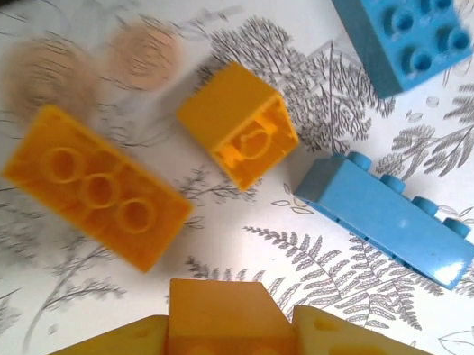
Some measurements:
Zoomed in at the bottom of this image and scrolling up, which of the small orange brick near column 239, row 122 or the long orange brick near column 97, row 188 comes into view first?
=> the long orange brick
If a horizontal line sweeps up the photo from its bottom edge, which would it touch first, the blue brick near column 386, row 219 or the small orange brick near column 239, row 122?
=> the blue brick
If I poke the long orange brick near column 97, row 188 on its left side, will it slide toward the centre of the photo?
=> yes
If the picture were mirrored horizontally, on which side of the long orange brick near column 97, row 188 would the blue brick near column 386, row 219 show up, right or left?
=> left
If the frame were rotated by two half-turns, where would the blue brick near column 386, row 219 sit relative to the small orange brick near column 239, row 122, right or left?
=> right
